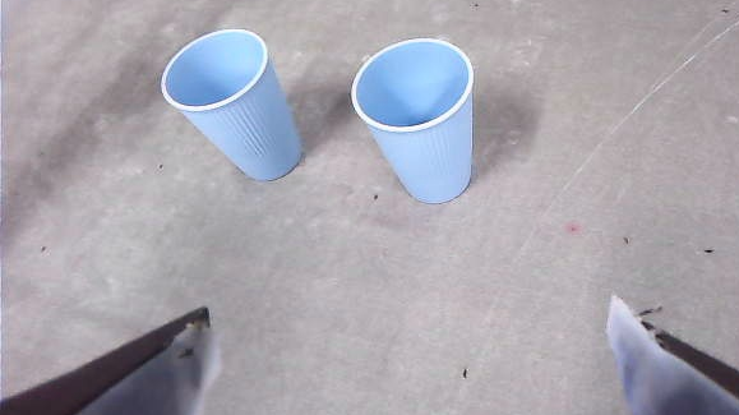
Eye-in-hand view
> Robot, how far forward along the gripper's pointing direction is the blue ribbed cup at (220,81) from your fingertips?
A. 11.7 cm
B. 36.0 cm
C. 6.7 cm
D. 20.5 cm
B
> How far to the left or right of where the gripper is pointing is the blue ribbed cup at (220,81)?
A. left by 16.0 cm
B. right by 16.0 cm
A
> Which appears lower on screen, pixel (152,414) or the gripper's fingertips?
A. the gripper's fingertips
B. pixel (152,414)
B
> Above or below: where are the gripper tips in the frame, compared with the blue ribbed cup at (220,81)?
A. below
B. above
A
